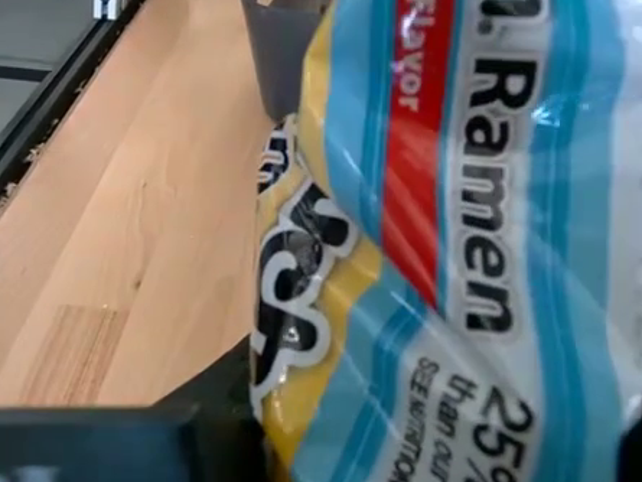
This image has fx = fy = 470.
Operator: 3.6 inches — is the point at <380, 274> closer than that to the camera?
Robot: yes
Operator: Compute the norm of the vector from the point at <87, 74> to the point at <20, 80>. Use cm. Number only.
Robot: 154.3
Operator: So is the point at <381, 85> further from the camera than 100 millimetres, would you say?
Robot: no
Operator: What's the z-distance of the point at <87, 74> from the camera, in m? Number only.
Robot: 0.358
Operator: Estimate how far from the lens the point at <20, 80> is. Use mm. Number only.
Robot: 1587
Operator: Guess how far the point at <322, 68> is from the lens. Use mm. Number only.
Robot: 69
